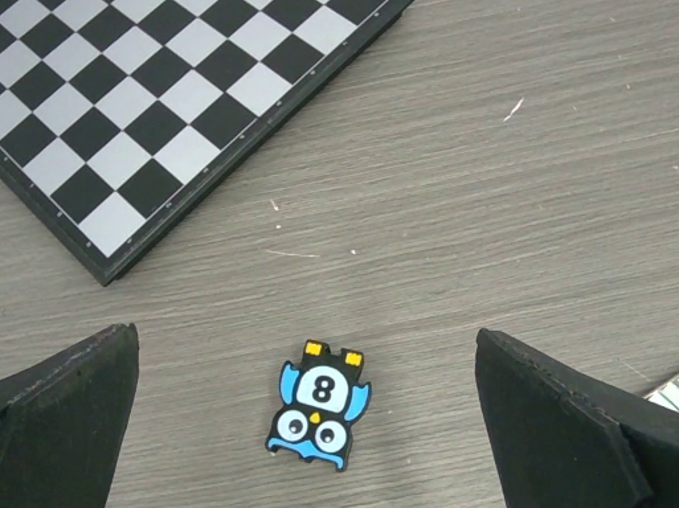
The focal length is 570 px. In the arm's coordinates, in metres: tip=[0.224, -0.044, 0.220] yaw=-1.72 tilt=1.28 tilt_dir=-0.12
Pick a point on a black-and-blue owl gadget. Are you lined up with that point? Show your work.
Black-and-blue owl gadget: at (324, 397)
Where the gripper would land if lowered vertically: (345, 432)
Gap right in the picture ≈ -0.011 m
Gap up in the picture ≈ 0.021 m
Picture right, in the arm's axes = (cos(yaw), sin(yaw)) = (cos(-1.72), sin(-1.72)) = (-0.149, -0.989)
Picture up, in the arm's axes = (-sin(yaw), cos(yaw)) = (0.989, -0.149)
Move = gap right · picture right + gap up · picture up = -0.011 · (-0.149, -0.989) + 0.021 · (0.989, -0.149) = (0.022, 0.008) m
New position = tip + move = (0.224, -0.044) + (0.022, 0.008) = (0.246, -0.036) m
Distance to move = √(0.022² + 0.008²) = 0.023 m
Lined up (within 0.02 m)? 0.023 ≥ 0.02, so no
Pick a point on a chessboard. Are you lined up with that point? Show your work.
Chessboard: at (118, 64)
Where the gripper would land if lowered vertically: (345, 432)
Gap right in the picture ≈ -0.168 m
Gap up in the picture ≈ 0.276 m
Picture right, in the arm's axes = (cos(yaw), sin(yaw)) = (cos(-1.72), sin(-1.72)) = (-0.149, -0.989)
Picture up, in the arm's axes = (-sin(yaw), cos(yaw)) = (0.989, -0.149)
Move = gap right · picture right + gap up · picture up = -0.168 · (-0.149, -0.989) + 0.276 · (0.989, -0.149) = (0.298, 0.125) m
New position = tip + move = (0.224, -0.044) + (0.298, 0.125) = (0.522, 0.081) m
Distance to move = √(0.298² + 0.125²) = 0.323 m
Lined up (within 0.02 m)? 0.323 ≥ 0.02, so no
